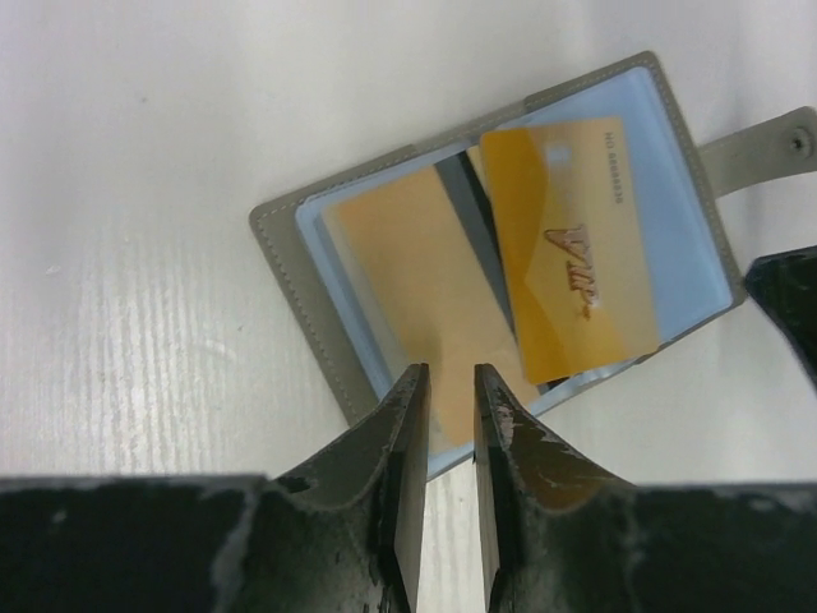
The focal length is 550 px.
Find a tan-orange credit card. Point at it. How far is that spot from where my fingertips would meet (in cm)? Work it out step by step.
Where the fingertips would meet: pixel (450, 377), depth ≈ 14.9 cm
Tan-orange credit card: pixel (555, 166), depth ≈ 18.7 cm
Ahead = object depth - fingertip depth = 18.7 - 14.9 = 3.8 cm
Right of the fingertips ≈ 3.5 cm
Down from the fingertips ≈ -6.7 cm
Straight-line distance = √(ahead² + right² + down²) = √(3.8² + 3.5² + (-6.7)²) = 8.5 cm
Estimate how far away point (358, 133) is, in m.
0.180
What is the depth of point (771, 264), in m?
0.179
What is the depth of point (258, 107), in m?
0.172
